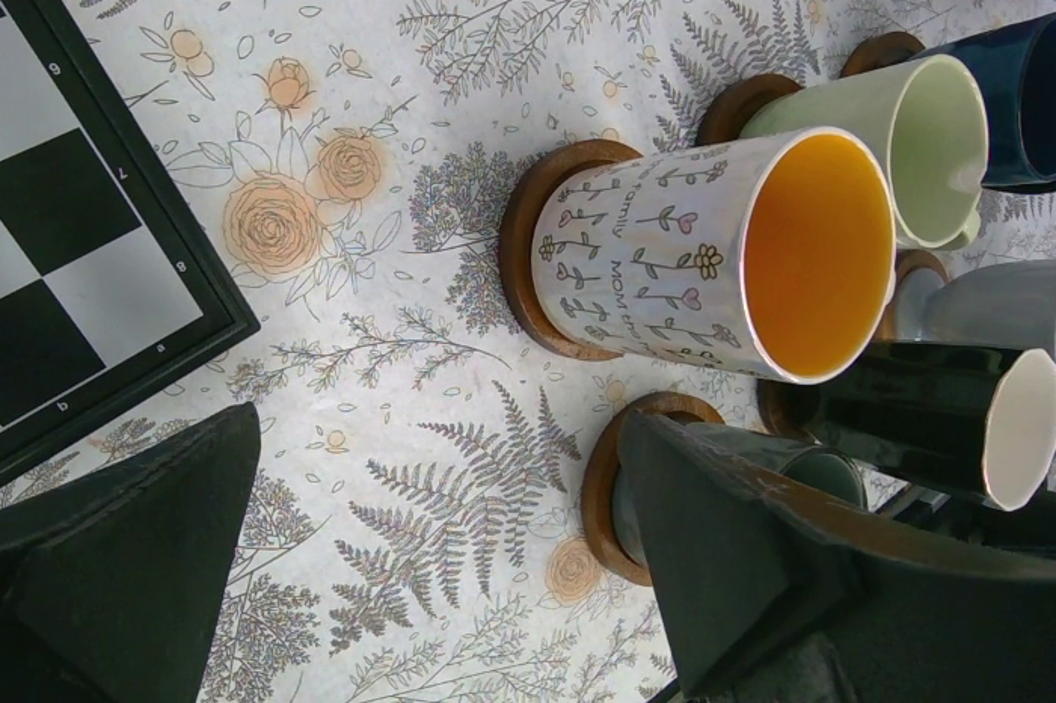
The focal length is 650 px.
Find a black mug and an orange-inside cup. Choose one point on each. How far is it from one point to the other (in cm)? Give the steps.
Black mug: pixel (939, 412), depth ≈ 32.7 cm
Orange-inside cup: pixel (818, 246), depth ≈ 25.5 cm
Offset in the image plane ≈ 12.7 cm
Depth offset = 32.7 − 25.5 = 7.2 cm
Straight-line distance = √(offset in the image plane² + depth offset²) = √(12.7² + 7.2²) = 14.6 cm
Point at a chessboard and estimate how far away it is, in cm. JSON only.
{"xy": [23, 294], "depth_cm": 20.4}
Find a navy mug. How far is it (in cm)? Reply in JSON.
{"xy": [1023, 58], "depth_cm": 33.4}
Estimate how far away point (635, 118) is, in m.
0.337
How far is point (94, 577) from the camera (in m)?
0.081
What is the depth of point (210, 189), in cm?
24.6
